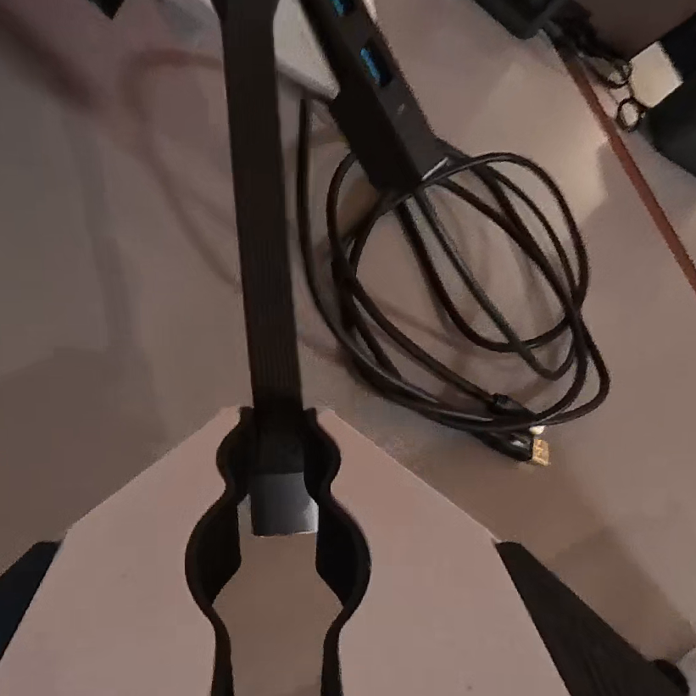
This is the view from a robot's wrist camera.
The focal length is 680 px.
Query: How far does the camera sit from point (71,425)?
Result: approx. 0.223 meters
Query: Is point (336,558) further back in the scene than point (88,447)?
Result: no
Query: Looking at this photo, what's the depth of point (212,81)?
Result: approx. 0.347 meters
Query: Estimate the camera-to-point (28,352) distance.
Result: approx. 0.228 meters
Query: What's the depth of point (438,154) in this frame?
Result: approx. 0.228 meters
